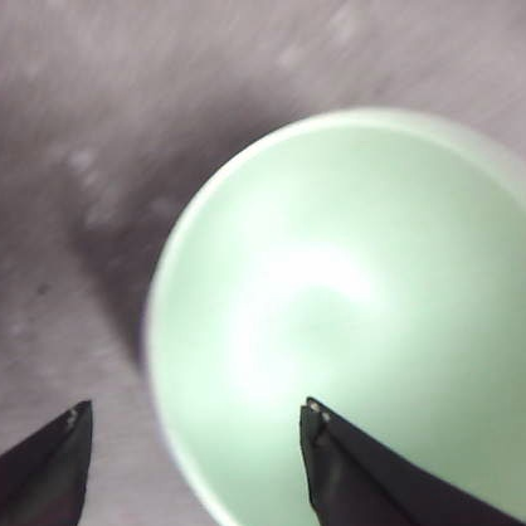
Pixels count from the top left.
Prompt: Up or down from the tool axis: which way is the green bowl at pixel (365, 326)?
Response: down

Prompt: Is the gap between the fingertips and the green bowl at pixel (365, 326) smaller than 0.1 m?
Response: no

